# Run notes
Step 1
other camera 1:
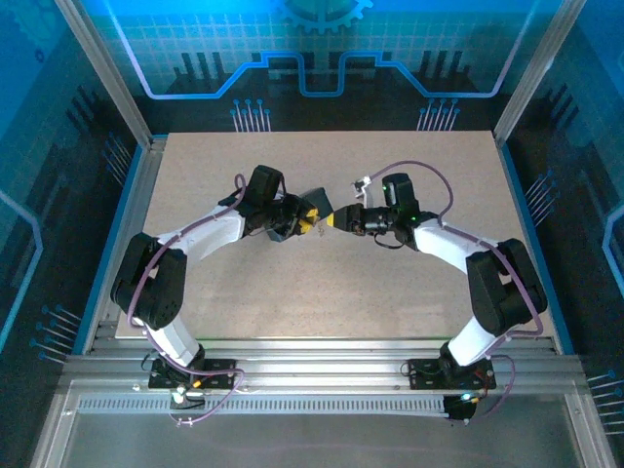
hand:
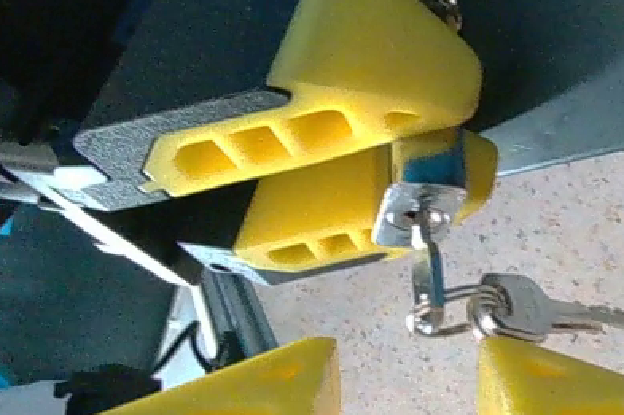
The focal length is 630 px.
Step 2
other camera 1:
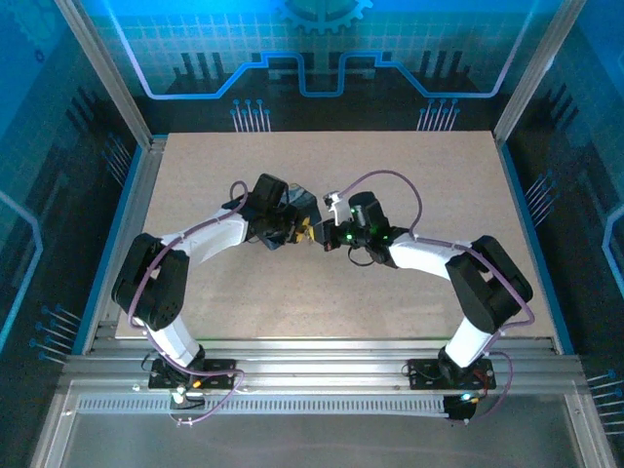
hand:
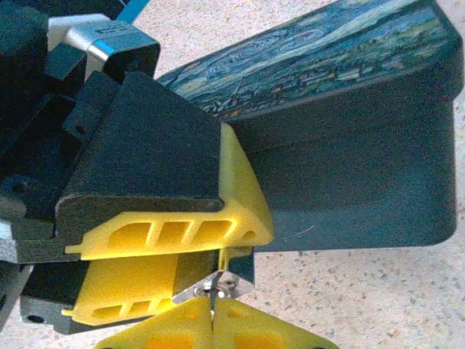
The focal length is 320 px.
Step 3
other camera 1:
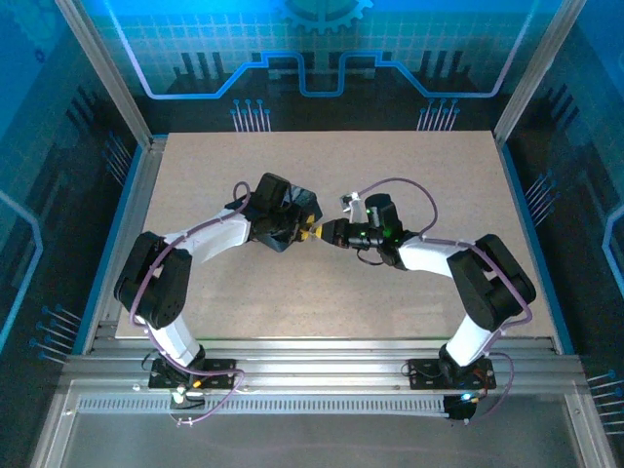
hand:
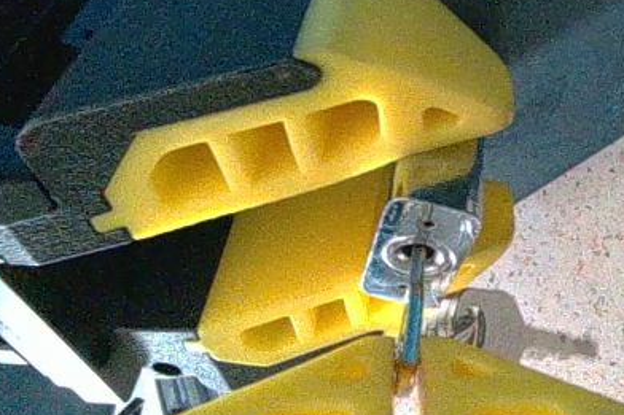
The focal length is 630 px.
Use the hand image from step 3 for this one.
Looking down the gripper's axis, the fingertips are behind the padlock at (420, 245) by 0.016 m.
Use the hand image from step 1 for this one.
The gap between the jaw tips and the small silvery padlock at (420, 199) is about 0.037 m.
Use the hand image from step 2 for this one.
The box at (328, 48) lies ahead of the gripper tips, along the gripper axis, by 0.054 m.
